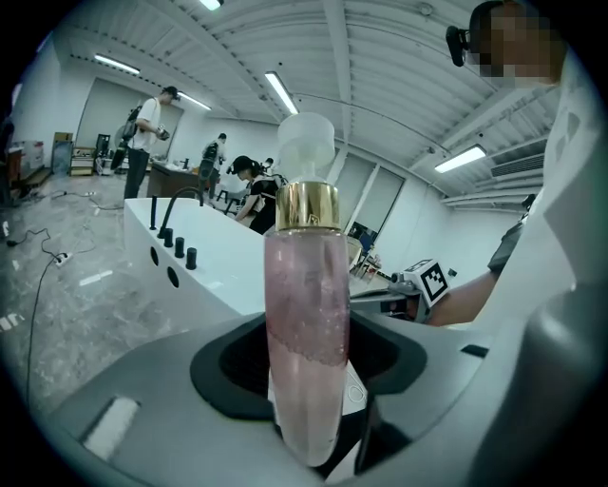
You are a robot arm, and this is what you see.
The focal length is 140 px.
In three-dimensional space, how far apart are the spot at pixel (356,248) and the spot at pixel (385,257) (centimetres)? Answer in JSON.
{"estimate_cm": 180.7}
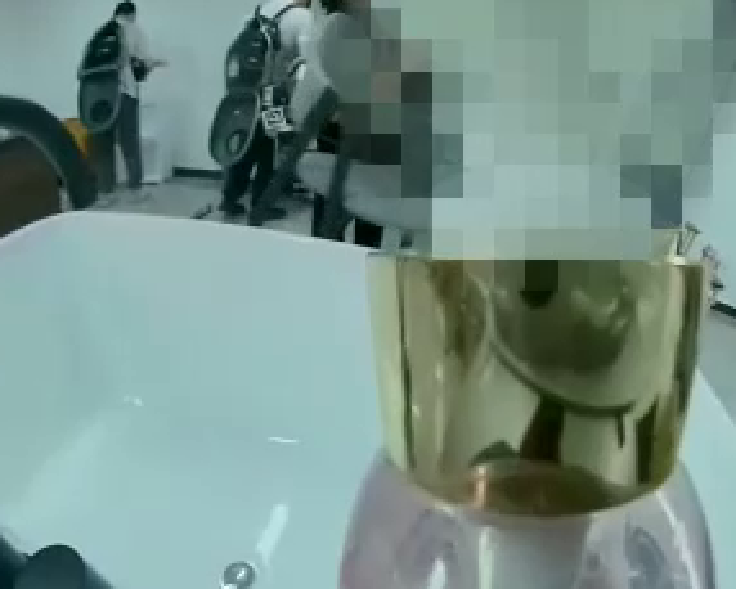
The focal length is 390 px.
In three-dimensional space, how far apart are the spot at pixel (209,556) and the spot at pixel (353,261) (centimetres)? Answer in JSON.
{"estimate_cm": 63.0}
